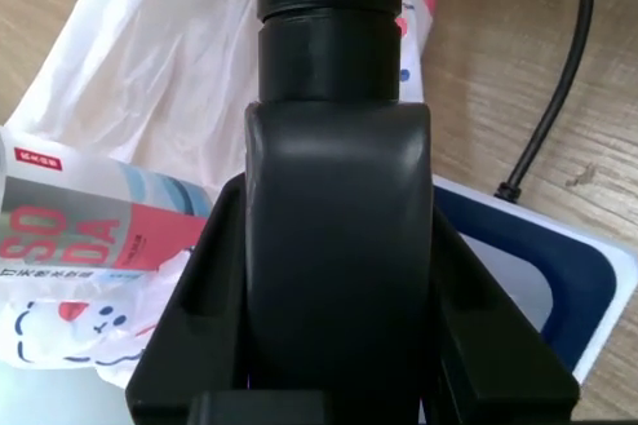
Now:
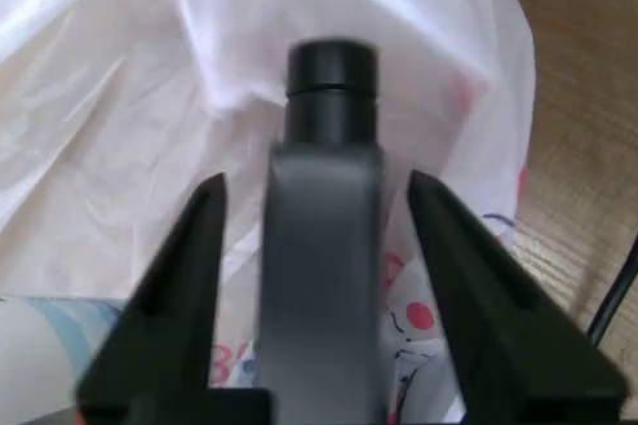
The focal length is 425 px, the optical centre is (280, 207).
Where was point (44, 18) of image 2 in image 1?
[131, 21]
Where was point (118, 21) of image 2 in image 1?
[176, 10]
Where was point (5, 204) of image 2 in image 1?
[126, 150]
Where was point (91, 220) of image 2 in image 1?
[177, 151]
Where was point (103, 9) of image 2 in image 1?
[166, 4]
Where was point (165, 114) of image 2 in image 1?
[213, 66]
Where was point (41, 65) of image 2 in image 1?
[134, 53]
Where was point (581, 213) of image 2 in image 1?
[543, 56]
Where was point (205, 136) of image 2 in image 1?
[237, 72]
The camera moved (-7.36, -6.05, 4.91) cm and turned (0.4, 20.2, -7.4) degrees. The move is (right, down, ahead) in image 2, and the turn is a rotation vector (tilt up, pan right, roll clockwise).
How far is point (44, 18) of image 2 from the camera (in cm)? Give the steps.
Same point in image 1: (131, 21)
Lens distortion: small
Corrected for the turn = (131, 21) rotated by (-0.4, -20.2, 7.4) degrees = (-35, -46)
Parallax in x = -35 - 44 = -79 px
Pixels from centre = -35 - 280 = -315 px
Depth = (focal length · move right - pixels from centre · move ahead) / parallax = (425 · (-7.36) - (-315) · 4.91) / (-79) = (-3128 - (-1546.65)) / (-79) = -1581.35 / (-79) = 20.0 cm
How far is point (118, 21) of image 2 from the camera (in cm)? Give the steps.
Same point in image 1: (176, 10)
Lens distortion: small
Corrected for the turn = (176, 10) rotated by (-0.4, -20.2, 7.4) degrees = (28, -41)
Parallax in x = 28 - 118 = -90 px
Pixels from centre = 28 - 280 = -252 px
Depth = (focal length · move right - pixels from centre · move ahead) / parallax = (425 · (-7.36) - (-252) · 4.91) / (-90) = (-3128 - (-1237.32)) / (-90) = -1890.68 / (-90) = 21.0 cm
